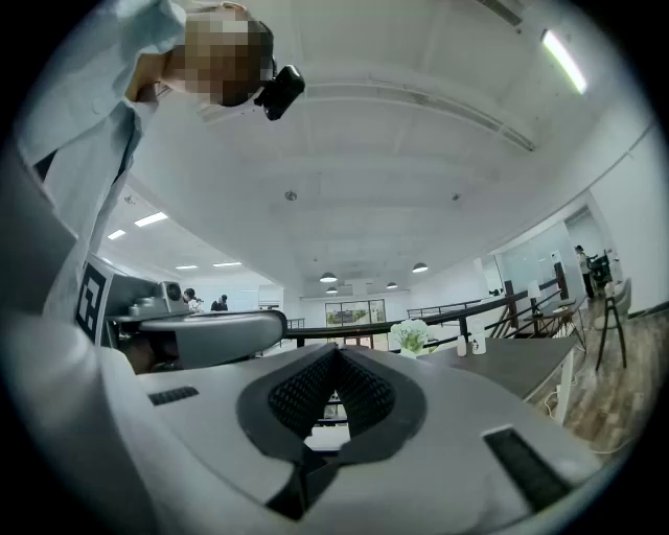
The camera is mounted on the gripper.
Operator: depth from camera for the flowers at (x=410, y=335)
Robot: 534 millimetres.
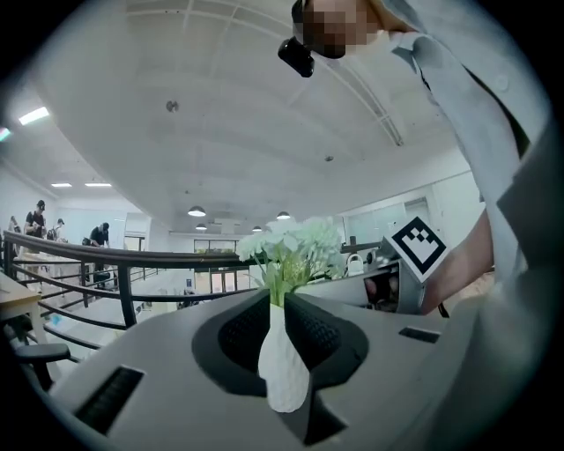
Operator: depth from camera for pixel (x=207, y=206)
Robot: 5692 millimetres.
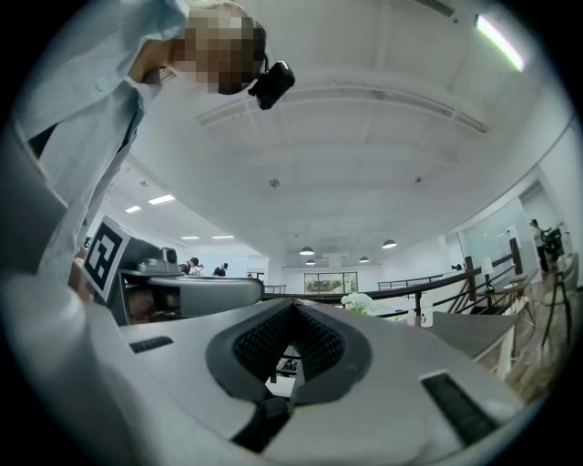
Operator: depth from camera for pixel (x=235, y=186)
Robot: 3033 millimetres.
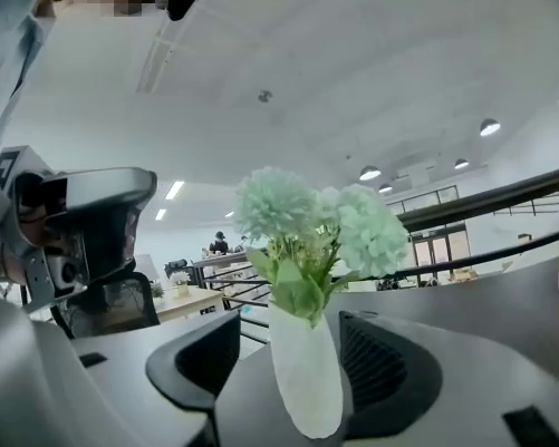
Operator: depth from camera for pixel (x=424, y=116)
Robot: 3063 millimetres.
